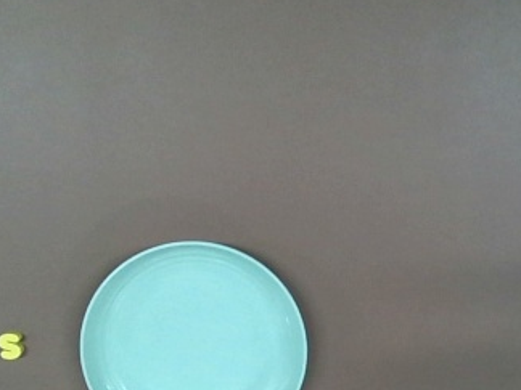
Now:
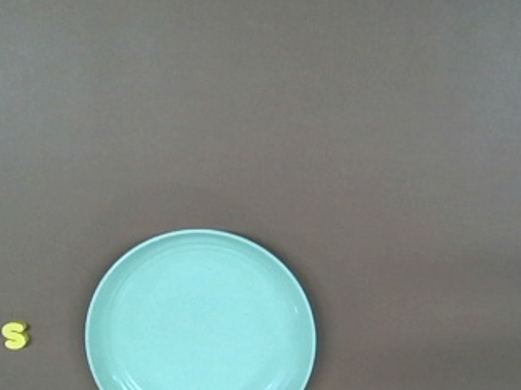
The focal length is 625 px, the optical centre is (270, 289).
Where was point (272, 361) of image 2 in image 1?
[264, 371]
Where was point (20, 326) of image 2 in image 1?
[15, 337]
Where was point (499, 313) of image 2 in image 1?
[487, 323]
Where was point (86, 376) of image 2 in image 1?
[80, 386]
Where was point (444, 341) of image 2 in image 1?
[433, 350]
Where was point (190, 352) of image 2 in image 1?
[183, 362]
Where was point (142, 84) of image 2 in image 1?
[136, 99]
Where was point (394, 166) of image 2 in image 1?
[383, 179]
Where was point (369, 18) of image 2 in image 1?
[357, 36]
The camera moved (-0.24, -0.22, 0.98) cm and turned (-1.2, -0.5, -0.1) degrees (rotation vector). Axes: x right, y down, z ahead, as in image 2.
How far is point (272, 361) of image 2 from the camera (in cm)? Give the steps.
Same point in image 1: (264, 371)
Lens distortion: small
With the camera's turn undone = (264, 371) rotated by (1.2, 0.5, 0.1) degrees = (269, 358)
Disparity in x = 269 - 272 = -3 px, too small to triangulate
Depth by eye ≈ 55.8 cm
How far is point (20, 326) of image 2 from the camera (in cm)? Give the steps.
Same point in image 1: (15, 337)
Lens distortion: small
With the camera's turn undone = (15, 337) rotated by (1.2, 0.5, 0.1) degrees = (22, 323)
Disparity in y = 323 - 326 = -3 px, too small to triangulate
Depth by eye ≈ 54.9 cm
